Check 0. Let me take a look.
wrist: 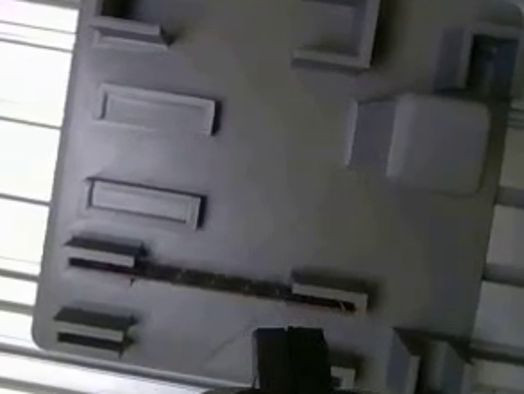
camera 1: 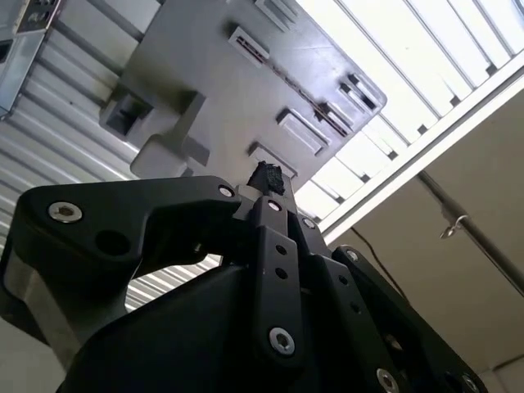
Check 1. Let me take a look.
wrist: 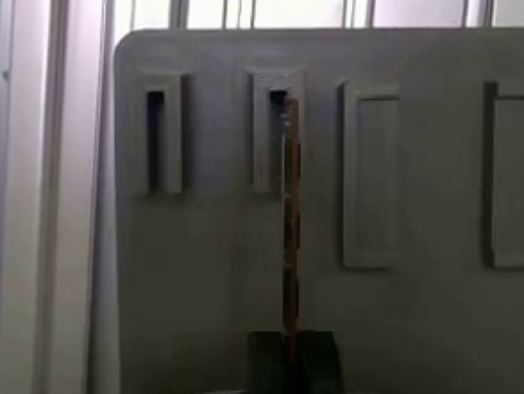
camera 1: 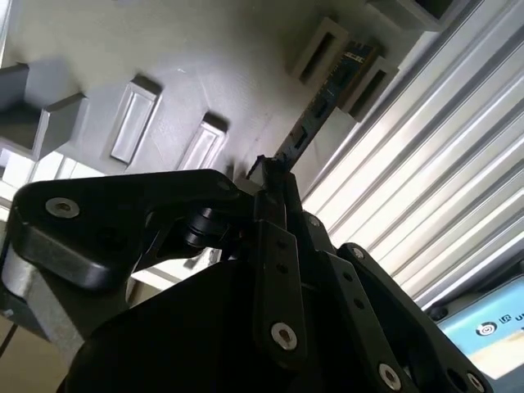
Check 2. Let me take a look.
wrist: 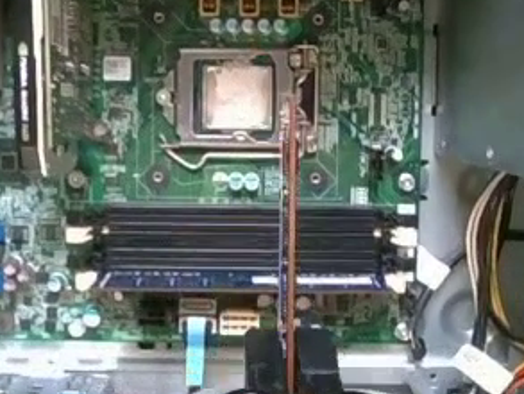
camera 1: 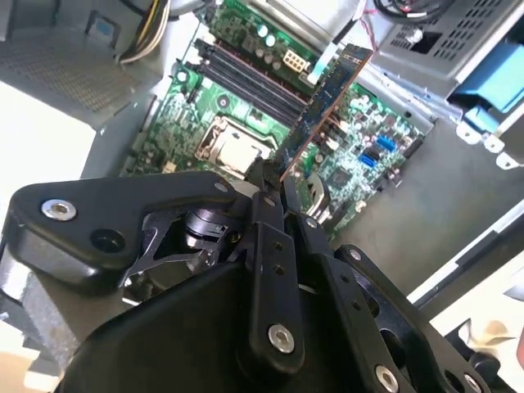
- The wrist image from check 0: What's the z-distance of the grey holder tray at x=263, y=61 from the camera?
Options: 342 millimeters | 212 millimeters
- 342 millimeters
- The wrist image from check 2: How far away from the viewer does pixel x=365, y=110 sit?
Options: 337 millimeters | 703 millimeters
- 337 millimeters
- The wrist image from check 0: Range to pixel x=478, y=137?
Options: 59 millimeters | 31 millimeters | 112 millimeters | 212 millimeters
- 212 millimeters
